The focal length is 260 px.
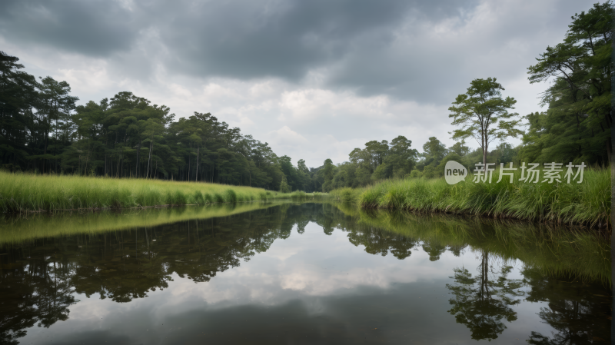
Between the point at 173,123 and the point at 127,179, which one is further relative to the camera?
the point at 173,123

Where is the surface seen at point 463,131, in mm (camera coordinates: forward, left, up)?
(24156, -14488, 3792)

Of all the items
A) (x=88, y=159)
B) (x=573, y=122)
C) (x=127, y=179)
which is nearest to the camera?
(x=127, y=179)

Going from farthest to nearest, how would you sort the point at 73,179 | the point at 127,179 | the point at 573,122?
the point at 573,122 → the point at 127,179 → the point at 73,179

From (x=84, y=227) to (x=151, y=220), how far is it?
4.31 feet

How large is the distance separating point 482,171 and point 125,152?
130 ft

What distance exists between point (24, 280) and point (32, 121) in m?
40.0

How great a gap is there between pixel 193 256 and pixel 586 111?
800 inches

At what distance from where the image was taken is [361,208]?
13.0 meters

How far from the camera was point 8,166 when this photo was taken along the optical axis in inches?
823

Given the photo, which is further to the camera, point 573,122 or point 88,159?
point 88,159

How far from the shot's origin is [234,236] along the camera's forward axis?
4.30 m

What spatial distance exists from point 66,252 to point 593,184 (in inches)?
338

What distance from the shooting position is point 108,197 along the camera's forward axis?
933 centimetres

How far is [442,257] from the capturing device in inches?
117

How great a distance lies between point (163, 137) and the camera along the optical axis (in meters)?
36.0

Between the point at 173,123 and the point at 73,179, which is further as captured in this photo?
the point at 173,123

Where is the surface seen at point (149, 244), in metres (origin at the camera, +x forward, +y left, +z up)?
(3.49, 2.12, -0.97)

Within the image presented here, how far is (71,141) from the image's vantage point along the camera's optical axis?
33.6 metres

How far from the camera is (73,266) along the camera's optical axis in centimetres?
247

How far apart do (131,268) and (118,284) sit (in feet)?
1.40

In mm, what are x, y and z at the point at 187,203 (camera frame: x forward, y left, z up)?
(13180, 6109, -1561)

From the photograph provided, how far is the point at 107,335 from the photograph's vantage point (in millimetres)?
1326
